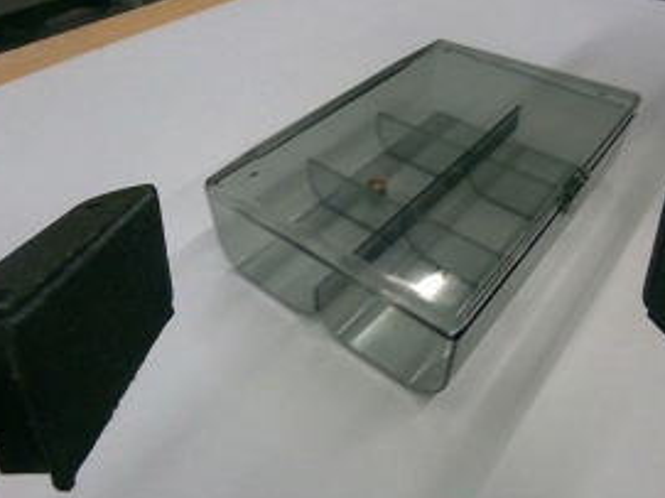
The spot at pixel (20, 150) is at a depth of 13.0 in.
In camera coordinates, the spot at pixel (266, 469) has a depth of 7.3 in.
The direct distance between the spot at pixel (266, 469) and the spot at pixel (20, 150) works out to 10.2 in.
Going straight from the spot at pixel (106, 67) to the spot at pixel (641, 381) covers 16.2 in.
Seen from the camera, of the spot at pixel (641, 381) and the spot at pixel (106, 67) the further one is the spot at pixel (106, 67).
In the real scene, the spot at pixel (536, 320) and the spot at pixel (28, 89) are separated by 14.8 in, point to point.
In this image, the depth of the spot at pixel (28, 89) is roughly 15.3 in.
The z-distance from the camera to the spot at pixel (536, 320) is 8.9 in.
